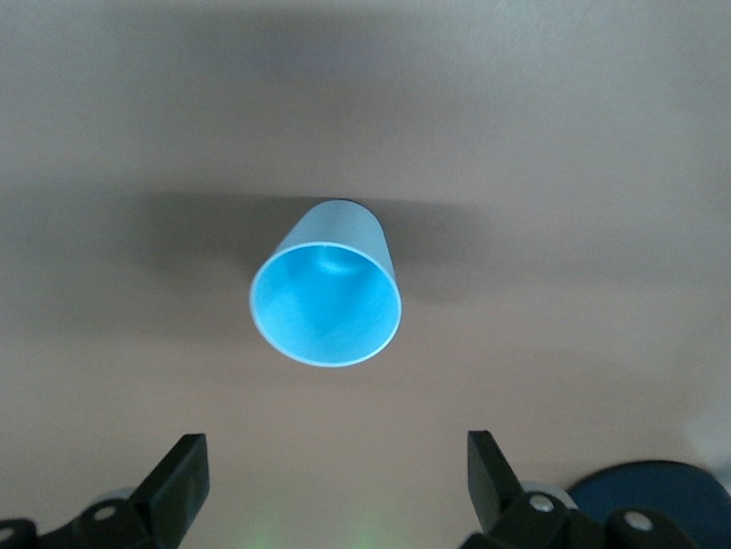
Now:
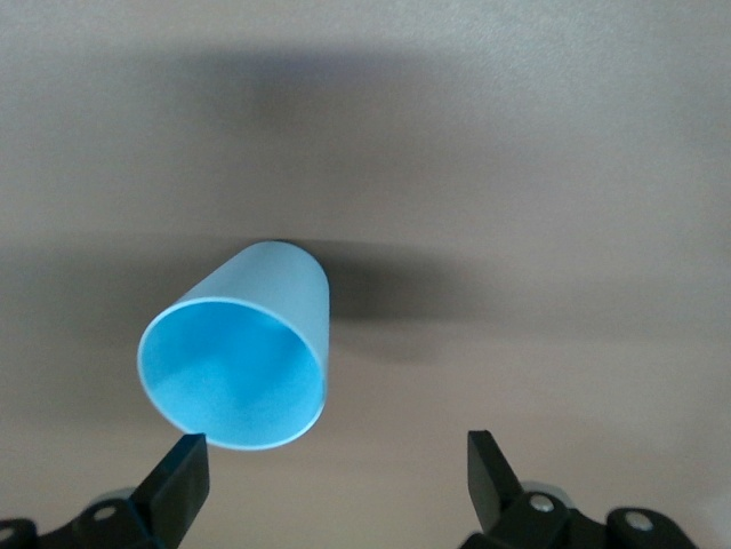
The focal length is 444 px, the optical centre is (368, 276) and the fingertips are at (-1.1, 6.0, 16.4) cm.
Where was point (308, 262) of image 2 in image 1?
[368, 215]
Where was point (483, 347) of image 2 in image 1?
[504, 287]
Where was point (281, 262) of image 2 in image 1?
[353, 216]
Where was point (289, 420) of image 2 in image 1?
[362, 344]
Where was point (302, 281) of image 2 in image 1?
[371, 232]
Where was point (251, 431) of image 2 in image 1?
[331, 352]
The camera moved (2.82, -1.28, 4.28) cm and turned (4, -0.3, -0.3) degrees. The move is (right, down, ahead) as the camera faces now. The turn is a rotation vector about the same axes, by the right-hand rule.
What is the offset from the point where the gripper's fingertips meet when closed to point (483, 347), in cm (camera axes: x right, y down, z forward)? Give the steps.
In image 1: (504, 287)
Lens distortion: small
With the camera's turn undone = (504, 287) rotated by (-4, 0.3, 0.3) degrees = (507, 319)
Disparity in y = 319 − 347 = -28 px
Pixels from centre = 319 − 276 = 43 px
Depth = (focal length × move down − pixels from centre × move ahead) ÷ disparity = (444 × (-1.28) − 43 × 4.28) ÷ (-28) = (-568.32 − 184.04) ÷ (-28) = -752.36 ÷ (-28) = 26.9 cm
Right of the camera = (x − centre x) × depth ÷ focal length = (483 − 368) × 26.9 ÷ 444 = 7.0 cm
Down from the camera = (y − centre y) × depth ÷ focal length = (347 − 276) × 26.9 ÷ 444 = 4.3 cm
Offset = (right, down, depth) − fingertips = (7.0, 4.3, 26.9) − (-1.1, 6.0, 16.4) = (8.1, -1.7, 10.5) cm
If I closed now, would that point be between the fingertips? no
